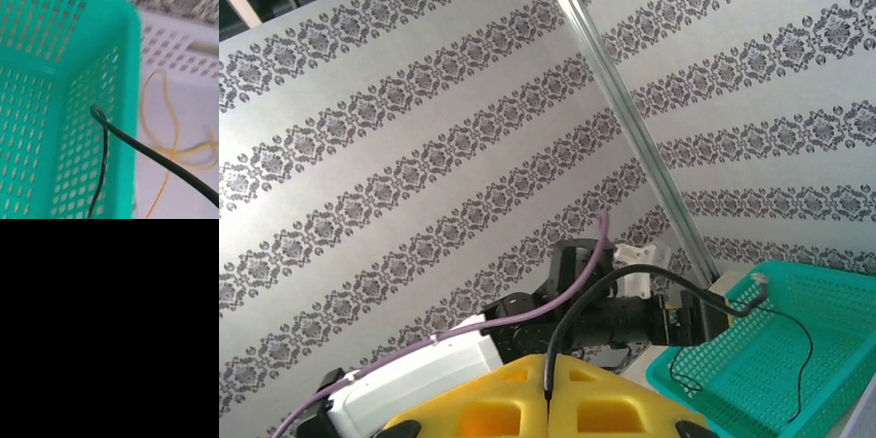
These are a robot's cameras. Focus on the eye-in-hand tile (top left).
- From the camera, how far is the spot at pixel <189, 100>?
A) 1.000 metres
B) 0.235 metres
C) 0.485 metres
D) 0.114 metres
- C) 0.485 metres
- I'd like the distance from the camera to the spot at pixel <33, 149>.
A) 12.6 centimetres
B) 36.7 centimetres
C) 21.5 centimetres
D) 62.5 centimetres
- B) 36.7 centimetres
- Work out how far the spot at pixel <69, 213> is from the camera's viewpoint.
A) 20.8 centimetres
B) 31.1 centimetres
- B) 31.1 centimetres
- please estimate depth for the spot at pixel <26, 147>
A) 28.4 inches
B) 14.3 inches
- B) 14.3 inches
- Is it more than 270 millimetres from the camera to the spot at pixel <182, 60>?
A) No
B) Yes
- B) Yes
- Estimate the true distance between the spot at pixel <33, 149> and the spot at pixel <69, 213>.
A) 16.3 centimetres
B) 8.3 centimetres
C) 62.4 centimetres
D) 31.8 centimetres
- B) 8.3 centimetres
